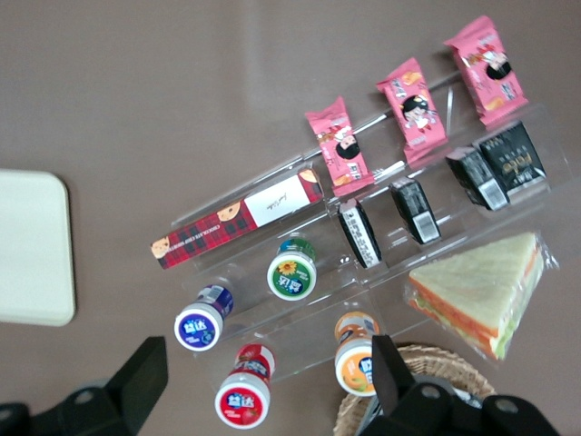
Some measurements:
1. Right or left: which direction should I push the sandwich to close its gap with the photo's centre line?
Left
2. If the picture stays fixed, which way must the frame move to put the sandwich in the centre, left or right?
Right
